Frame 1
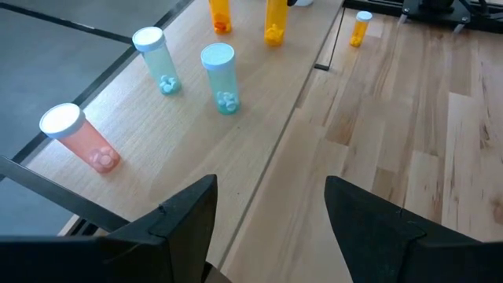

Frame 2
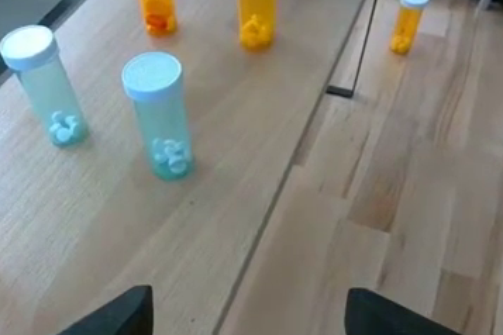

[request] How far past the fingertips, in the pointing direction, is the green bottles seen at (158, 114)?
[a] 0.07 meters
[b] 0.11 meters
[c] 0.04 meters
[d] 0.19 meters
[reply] b
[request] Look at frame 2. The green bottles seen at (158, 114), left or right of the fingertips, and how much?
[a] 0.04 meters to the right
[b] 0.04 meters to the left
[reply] b
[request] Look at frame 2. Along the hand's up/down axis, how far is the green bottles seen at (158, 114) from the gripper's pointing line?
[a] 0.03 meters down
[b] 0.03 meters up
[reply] b
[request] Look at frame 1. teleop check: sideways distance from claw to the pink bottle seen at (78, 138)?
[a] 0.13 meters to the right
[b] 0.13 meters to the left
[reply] b
